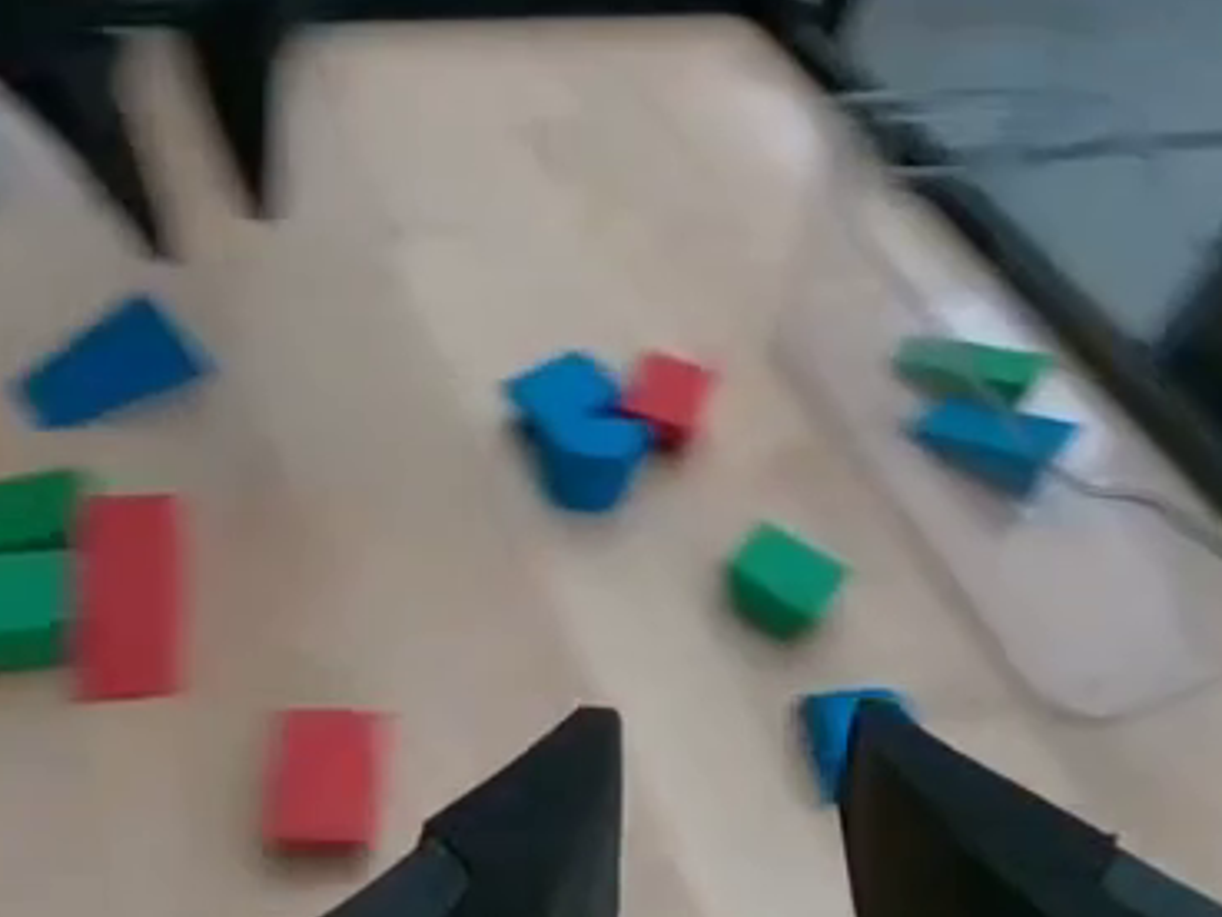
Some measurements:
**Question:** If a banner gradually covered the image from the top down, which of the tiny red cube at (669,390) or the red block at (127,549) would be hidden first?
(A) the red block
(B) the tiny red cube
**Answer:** B

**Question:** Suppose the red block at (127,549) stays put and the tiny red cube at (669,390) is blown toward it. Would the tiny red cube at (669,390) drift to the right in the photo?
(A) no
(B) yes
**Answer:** A

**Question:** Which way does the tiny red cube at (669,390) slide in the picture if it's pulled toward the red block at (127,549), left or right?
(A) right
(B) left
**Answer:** B

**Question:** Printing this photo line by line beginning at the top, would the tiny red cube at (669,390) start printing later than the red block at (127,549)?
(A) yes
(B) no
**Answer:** B

